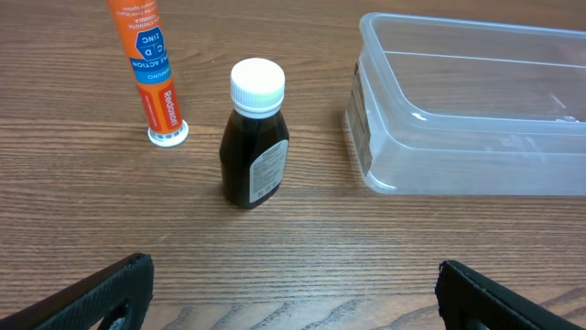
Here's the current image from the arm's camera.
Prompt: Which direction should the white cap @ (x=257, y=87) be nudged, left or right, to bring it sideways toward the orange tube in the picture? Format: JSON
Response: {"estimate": "left"}

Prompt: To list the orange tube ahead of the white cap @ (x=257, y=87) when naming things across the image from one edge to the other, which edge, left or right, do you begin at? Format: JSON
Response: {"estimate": "left"}

